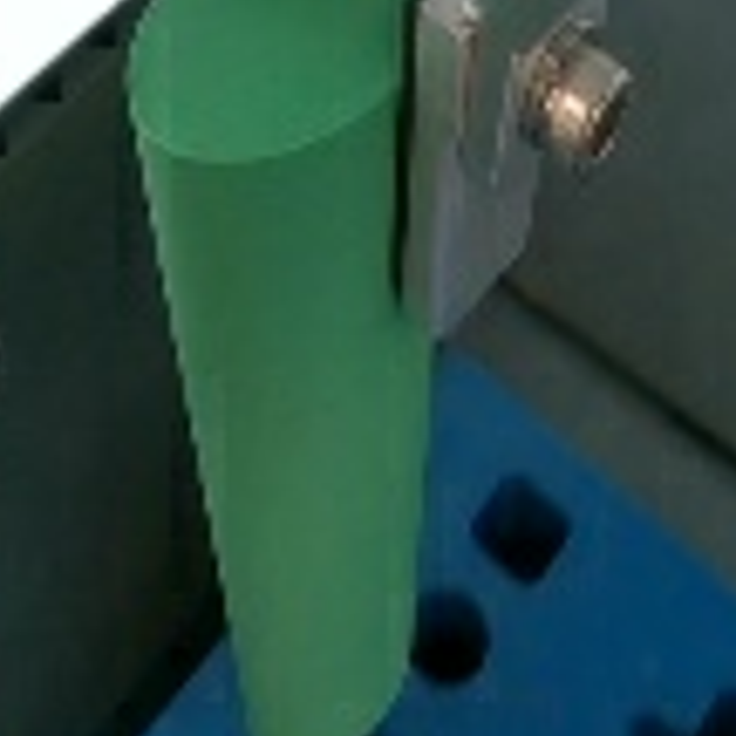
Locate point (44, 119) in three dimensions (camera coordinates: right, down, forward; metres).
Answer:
(-0.076, -0.044, 0.245)

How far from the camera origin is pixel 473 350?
390mm

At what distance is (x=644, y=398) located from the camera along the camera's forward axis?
380mm

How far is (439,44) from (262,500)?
73 mm

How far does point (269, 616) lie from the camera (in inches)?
7.63

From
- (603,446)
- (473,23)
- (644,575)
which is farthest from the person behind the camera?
(603,446)

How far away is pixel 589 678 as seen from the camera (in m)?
0.277

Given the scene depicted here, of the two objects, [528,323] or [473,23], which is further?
[528,323]

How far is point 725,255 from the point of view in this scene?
36.2cm

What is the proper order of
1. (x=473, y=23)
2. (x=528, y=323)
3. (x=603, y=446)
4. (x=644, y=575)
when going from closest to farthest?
(x=473, y=23), (x=644, y=575), (x=603, y=446), (x=528, y=323)

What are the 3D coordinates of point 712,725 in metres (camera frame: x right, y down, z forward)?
(0.088, 0.069, 0.276)

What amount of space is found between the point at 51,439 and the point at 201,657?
0.087 meters

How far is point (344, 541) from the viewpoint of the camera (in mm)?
181

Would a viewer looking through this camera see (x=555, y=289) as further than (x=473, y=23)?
Yes

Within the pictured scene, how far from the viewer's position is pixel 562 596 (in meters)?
0.288

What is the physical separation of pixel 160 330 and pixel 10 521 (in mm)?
55

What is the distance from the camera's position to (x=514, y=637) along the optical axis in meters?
0.282

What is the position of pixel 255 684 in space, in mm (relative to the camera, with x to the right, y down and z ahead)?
(-23, 49, 220)

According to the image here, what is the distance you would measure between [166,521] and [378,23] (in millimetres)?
200

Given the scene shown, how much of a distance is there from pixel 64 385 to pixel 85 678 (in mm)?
68

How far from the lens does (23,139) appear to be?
24.3 centimetres

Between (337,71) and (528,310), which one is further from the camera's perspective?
(528,310)
